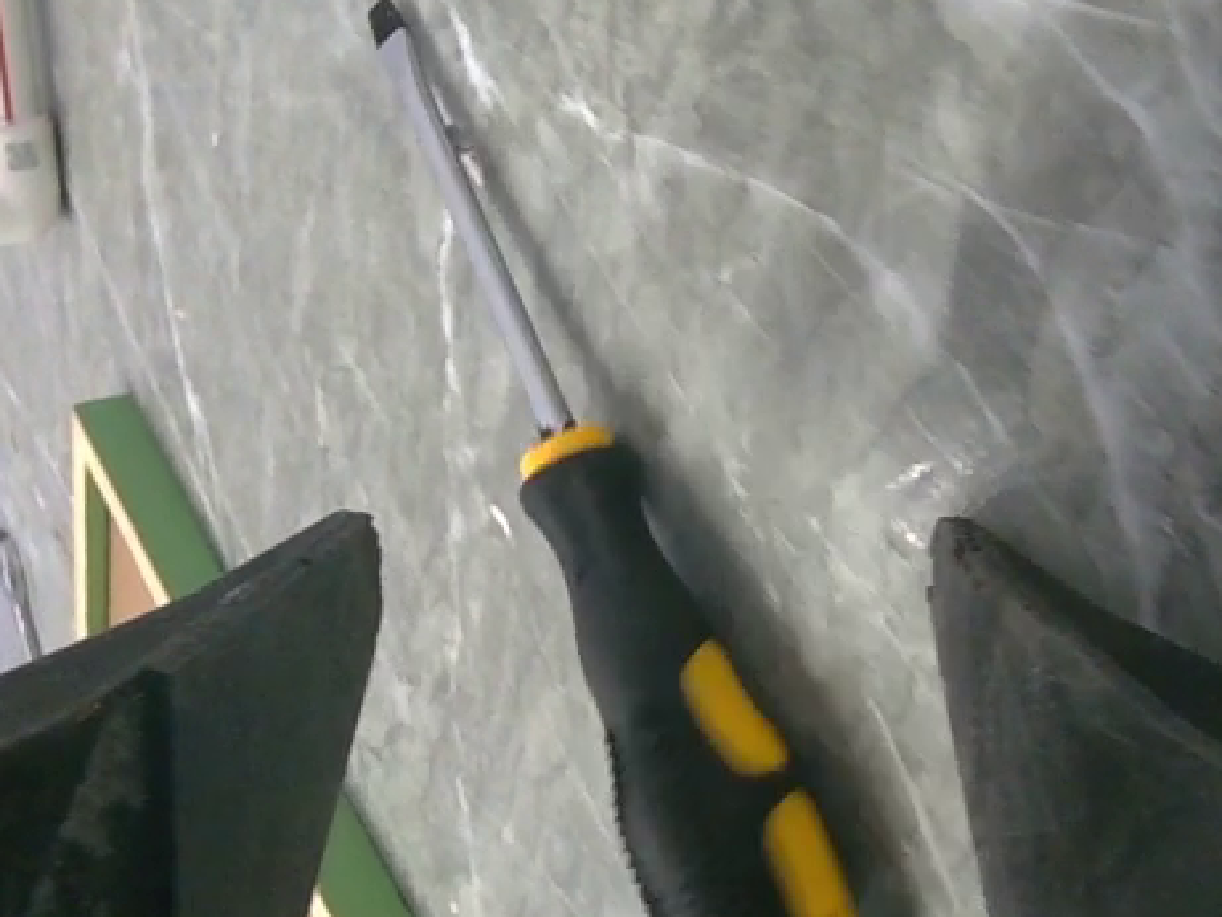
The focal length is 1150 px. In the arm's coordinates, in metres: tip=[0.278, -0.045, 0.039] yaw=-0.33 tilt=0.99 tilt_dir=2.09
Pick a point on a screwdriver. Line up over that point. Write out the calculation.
Screwdriver: pixel (722, 825)
Spot straight below the gripper: (822, 482)
Error right in the picture ≈ 0.003 m
Error up in the picture ≈ -0.048 m
Picture right, in the arm's axes = (cos(yaw), sin(yaw)) = (cos(-0.33), sin(-0.33)) = (0.946, -0.324)
Picture up, in the arm's axes = (-sin(yaw), cos(yaw)) = (0.324, 0.946)
Move = error right · picture right + error up · picture up = 0.003 · (0.946, -0.324) + (-0.048) · (0.324, 0.946) = (-0.013, -0.046) m
Goal = tip + move = (0.278, -0.045) + (-0.013, -0.046) = (0.265, -0.091) m
Length of the move = √((-0.013)² + (-0.046)²) = 0.048 m
Lined up to begin with (within 0.02 m)? 0.048 ≥ 0.02, so no
